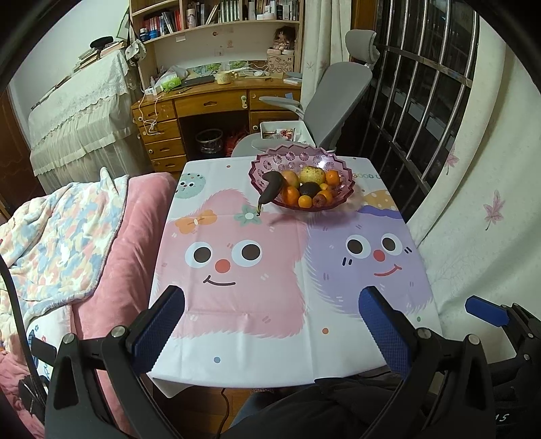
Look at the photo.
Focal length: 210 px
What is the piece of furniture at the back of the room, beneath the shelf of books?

It is a wooden desk with drawers.

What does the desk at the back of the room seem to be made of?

Brown wood

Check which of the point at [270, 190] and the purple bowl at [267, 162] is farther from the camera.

The purple bowl.

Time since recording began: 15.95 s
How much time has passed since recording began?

15.95 s

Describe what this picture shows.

A room with a table covered by a cartoon-face cloth and holding a basket of fruit, with a desk and chair behind it, a bed on the left, a pale curtain on the right, and black gripper parts along the bottom edge.

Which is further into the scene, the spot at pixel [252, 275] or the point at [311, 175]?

The point at [311, 175].

